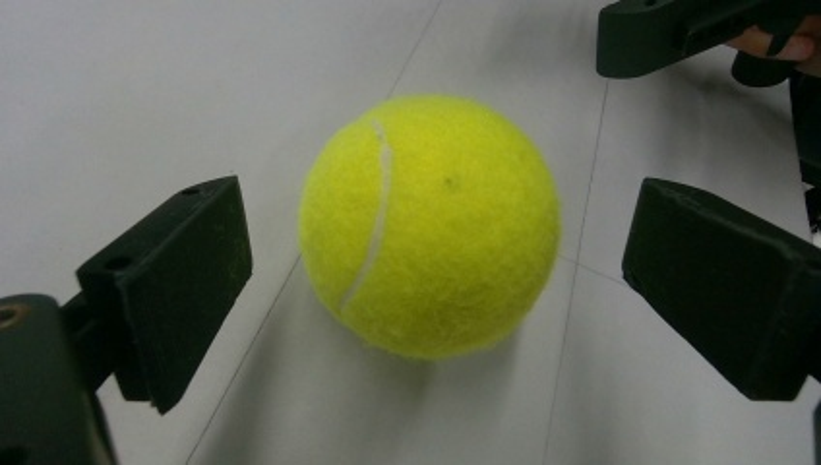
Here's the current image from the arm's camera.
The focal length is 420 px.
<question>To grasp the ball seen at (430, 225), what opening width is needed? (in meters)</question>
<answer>~0.058 m.</answer>
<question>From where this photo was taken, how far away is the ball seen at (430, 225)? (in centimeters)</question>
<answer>~7.9 cm.</answer>
